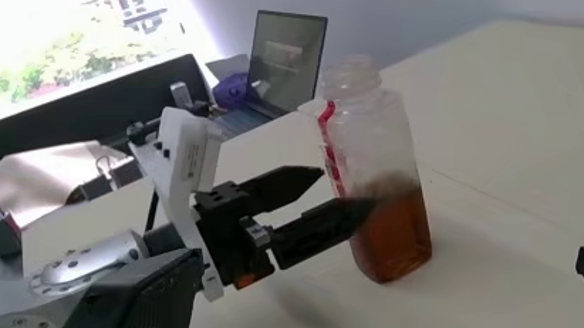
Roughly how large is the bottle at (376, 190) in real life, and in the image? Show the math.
Real size ≈ 15.9 cm
Opposite edges: (350, 57), (394, 278)
Size in the image = √((394 − 350)² + (278 − 57)²) = 225 px
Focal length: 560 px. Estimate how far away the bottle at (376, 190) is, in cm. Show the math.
Depth = focal length × real size ÷ size in the image = 560 × 15.9 ÷ 225 = 39.6 cm
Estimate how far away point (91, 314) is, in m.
0.07
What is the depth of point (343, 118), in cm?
36.2
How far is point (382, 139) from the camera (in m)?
0.37
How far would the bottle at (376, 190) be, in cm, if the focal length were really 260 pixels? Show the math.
Depth = focal length × real size ÷ size in the image = 260 × 15.9 ÷ 225 = 18.4 cm
